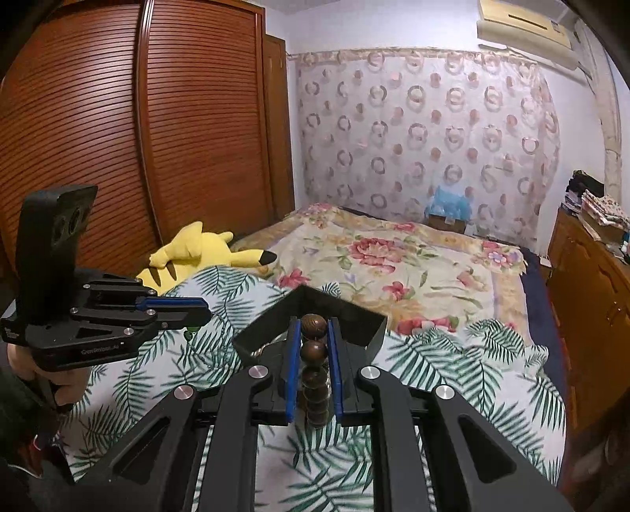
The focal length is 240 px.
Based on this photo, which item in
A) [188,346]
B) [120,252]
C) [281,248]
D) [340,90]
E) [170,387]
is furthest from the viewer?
[340,90]

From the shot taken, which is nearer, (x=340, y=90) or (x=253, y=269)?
(x=253, y=269)

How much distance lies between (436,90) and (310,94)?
3.719ft

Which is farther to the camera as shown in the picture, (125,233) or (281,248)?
(281,248)

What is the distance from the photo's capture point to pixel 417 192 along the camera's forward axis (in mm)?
1820

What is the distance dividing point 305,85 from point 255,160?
1279 millimetres

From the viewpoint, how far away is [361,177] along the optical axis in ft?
6.628

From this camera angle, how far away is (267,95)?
3.668 ft

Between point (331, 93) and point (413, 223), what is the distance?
1415mm

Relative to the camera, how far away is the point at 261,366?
8.0 centimetres

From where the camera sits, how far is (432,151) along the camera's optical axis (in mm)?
1596

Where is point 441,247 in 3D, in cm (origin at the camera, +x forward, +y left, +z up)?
(109.3, -63.7, 9.1)

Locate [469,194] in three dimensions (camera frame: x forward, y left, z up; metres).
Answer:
(1.578, -1.228, 0.565)

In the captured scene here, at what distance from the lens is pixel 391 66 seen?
1.385m

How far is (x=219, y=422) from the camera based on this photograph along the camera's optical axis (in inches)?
2.12

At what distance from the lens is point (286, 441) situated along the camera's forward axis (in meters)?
0.196

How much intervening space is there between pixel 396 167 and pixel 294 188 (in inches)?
43.27

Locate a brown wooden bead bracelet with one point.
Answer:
(314, 350)
